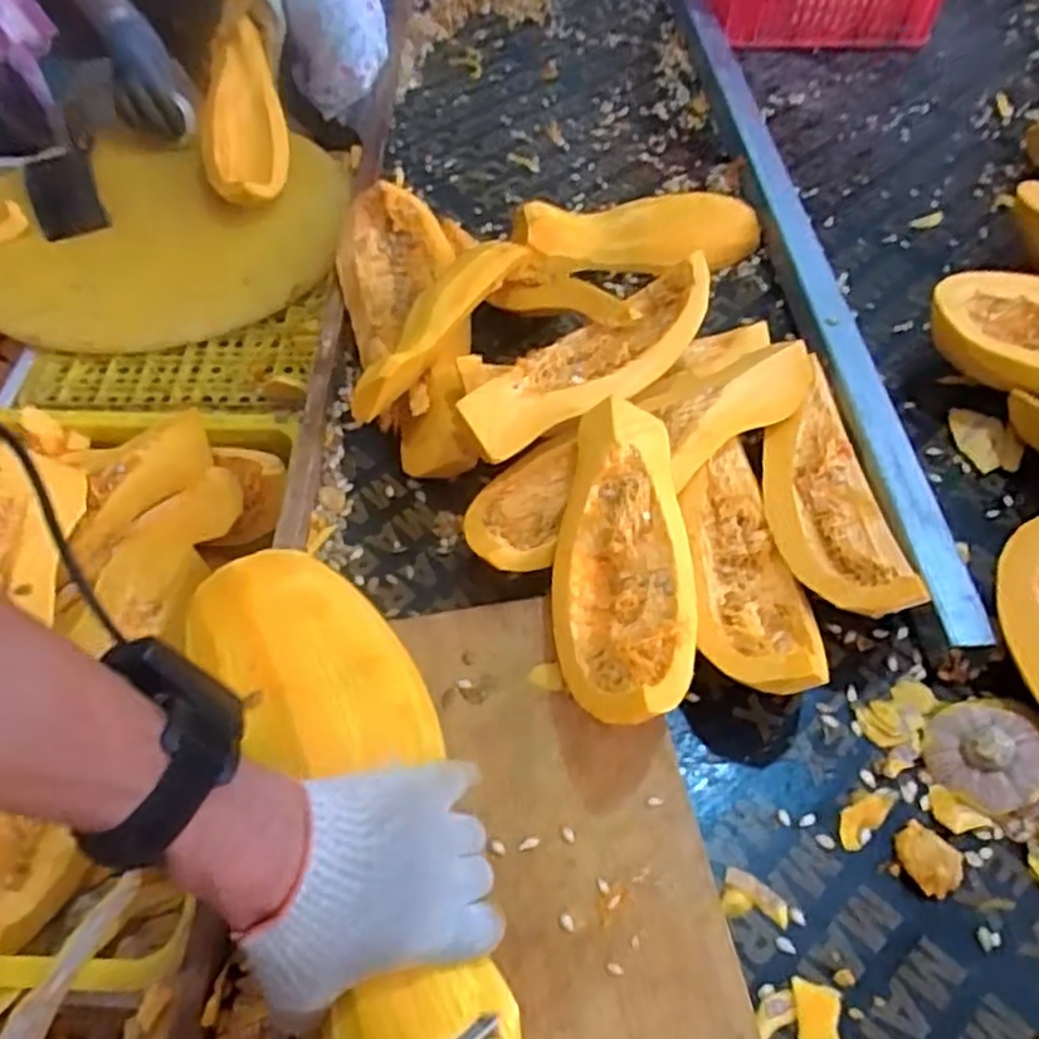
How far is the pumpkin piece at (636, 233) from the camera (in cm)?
92.4
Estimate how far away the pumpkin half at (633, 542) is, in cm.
61.7
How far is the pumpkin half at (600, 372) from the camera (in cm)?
73.7
